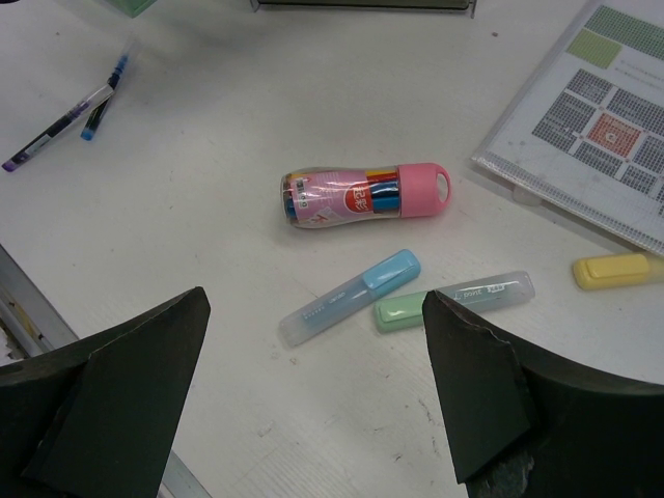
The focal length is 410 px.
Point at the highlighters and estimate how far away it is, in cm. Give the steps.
Pixel: (351, 297)
Edges: (282, 336), (416, 259)
Span in the image = √((416 − 282)² + (336 − 259)²) = 155 px
Real span ≈ 12.0 cm
Depth = focal length × real span / span in the image = 410 × 12.0 / 155 = 31.7 cm
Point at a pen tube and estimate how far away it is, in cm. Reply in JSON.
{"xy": [363, 195], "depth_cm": 31.5}
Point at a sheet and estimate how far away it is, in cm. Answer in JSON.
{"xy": [612, 125], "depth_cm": 33.2}
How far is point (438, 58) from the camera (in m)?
0.407
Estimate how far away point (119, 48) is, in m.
0.486
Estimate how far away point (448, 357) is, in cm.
12.0
